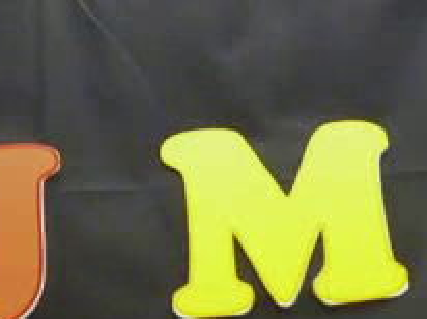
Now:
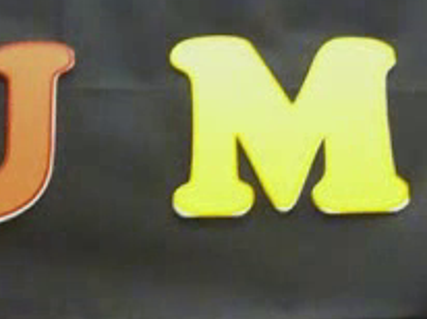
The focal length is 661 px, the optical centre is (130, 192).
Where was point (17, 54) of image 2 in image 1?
[0, 158]
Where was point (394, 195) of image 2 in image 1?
[394, 281]
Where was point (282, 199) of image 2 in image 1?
[283, 295]
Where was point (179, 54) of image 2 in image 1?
[169, 150]
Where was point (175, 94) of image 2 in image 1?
[167, 192]
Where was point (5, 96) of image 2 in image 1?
out of view
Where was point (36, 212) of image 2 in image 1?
out of view
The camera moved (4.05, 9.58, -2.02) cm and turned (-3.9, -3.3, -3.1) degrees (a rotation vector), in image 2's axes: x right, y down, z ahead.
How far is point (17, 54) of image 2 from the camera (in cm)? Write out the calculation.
Same point in image 1: (0, 158)
Lens distortion: too large to triangulate
Depth ≈ 89.3 cm
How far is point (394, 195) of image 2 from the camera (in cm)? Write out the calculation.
Same point in image 1: (394, 281)
Lens distortion: too large to triangulate
Depth ≈ 84.7 cm
